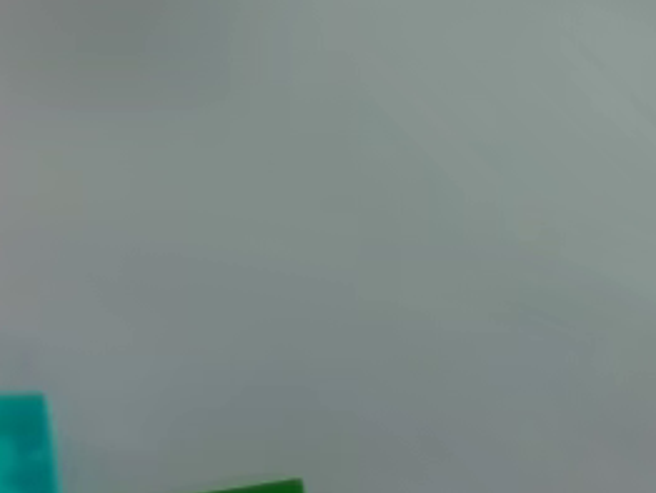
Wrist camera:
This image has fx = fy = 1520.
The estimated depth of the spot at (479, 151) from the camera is 22.0 cm.
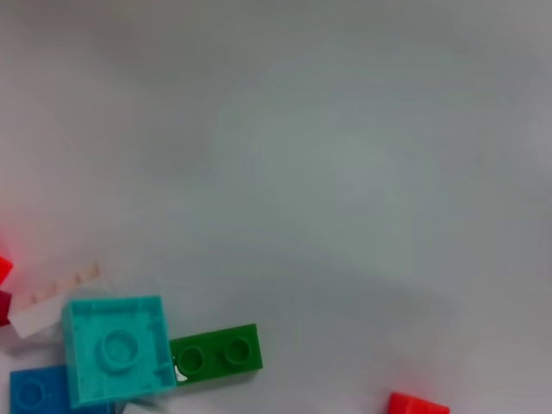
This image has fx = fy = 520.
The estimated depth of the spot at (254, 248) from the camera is 20.1 cm.
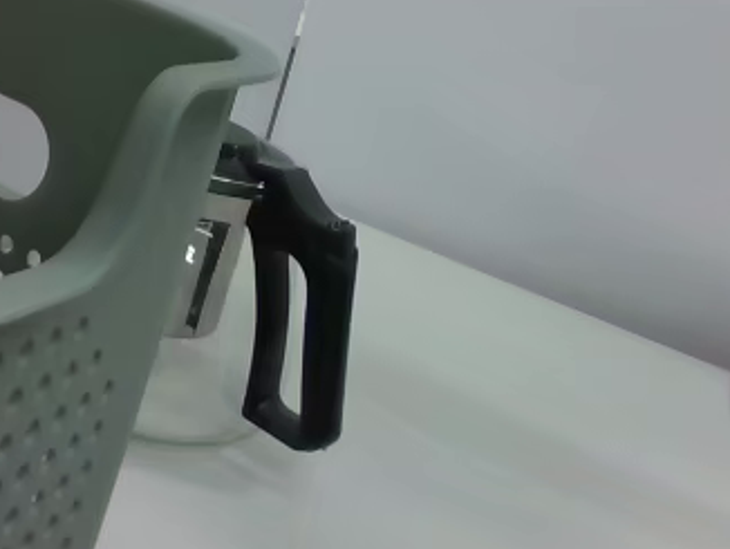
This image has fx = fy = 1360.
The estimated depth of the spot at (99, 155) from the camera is 34.4 cm.
